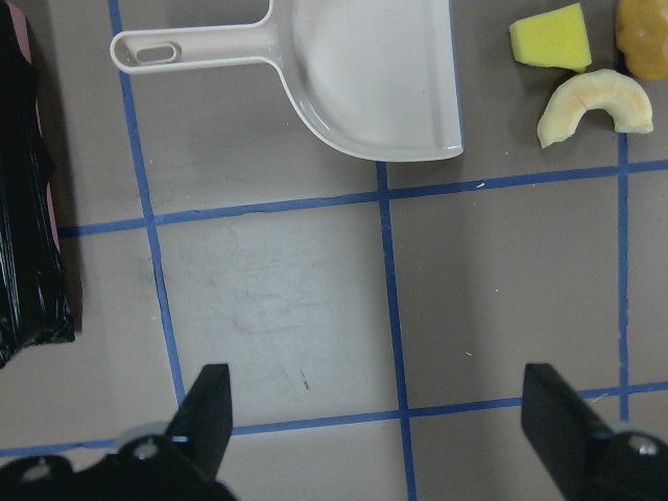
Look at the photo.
[INFO] camera-to-point at (53, 72) distance: 18.4 inches
[INFO] the point at (58, 46) distance from viewpoint: 18.2 inches
[INFO] the point at (500, 313) depth from viewpoint: 20.0 inches
[INFO] the point at (58, 46)–the point at (240, 349) distance: 13.5 inches
[INFO] the point at (240, 349) depth: 20.3 inches
[INFO] 3D dist the point at (605, 23) to the point at (53, 72): 20.9 inches
[INFO] the point at (605, 23) camera depth: 18.2 inches
[INFO] distance between the point at (617, 104) and the point at (23, 236): 21.6 inches
